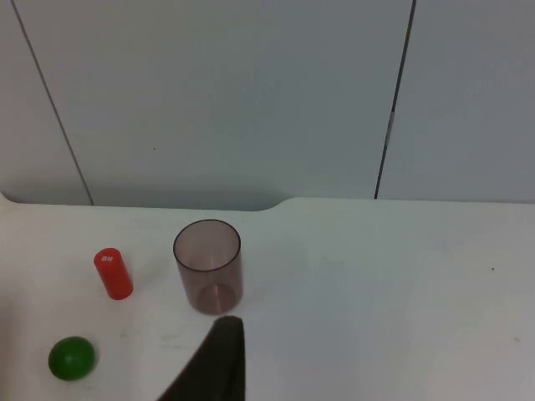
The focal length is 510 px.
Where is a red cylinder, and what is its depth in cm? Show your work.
Pixel: (109, 259)
Endpoints: (101, 279), (125, 268)
Span in pixels = √((125 - 101)² + (279 - 268)²) = 26 px
Actual span ≈ 2.8 cm
Distance = focal length × actual span / span in pixels = 510 × 2.8 / 26 = 54.9 cm
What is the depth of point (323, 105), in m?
0.593
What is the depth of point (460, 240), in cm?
65.6
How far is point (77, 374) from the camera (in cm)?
51.3
